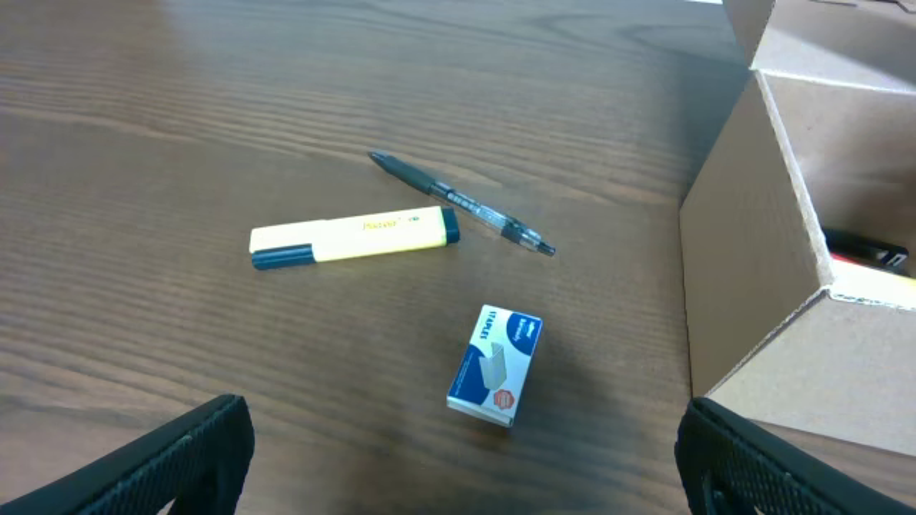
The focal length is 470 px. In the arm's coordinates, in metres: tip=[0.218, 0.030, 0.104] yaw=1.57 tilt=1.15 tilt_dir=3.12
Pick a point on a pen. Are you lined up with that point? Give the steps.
Pen: at (513, 229)
Spot straight below the gripper: below the image
Error right in the image ≈ 0.035 m
Error up in the image ≈ 0.157 m
Image right, in the arm's axes = (cos(yaw), sin(yaw)) = (cos(1.57), sin(1.57)) = (0.001, 1.000)
Image up, in the arm's axes = (-sin(yaw), cos(yaw)) = (-1.000, 0.001)
Move = error right * image right + error up * image up = 0.035 * (0.001, 1.000) + 0.157 * (-1.000, 0.001) = (-0.157, 0.035) m
New position = tip + move = (0.218, 0.030) + (-0.157, 0.035) = (0.061, 0.065) m
Distance to move = sqrt((-0.157)^2 + 0.035^2) = 0.161 m
Lined up (within 0.02 m)? 0.161 >= 0.02, so no
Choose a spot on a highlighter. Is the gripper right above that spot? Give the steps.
Highlighter: at (411, 229)
Spot straight below the gripper: below the image
Error right in the image ≈ -0.024 m
Error up in the image ≈ 0.149 m
Image right, in the arm's axes = (cos(yaw), sin(yaw)) = (cos(1.57), sin(1.57)) = (0.001, 1.000)
Image up, in the arm's axes = (-sin(yaw), cos(yaw)) = (-1.000, 0.001)
Move = error right * image right + error up * image up = -0.024 * (0.001, 1.000) + 0.149 * (-1.000, 0.001) = (-0.149, -0.024) m
New position = tip + move = (0.218, 0.030) + (-0.149, -0.024) = (0.069, 0.006) m
Distance to move = sqrt((-0.149)^2 + (-0.024)^2) = 0.151 m
Lined up (within 0.02 m)? 0.151 >= 0.02, so no
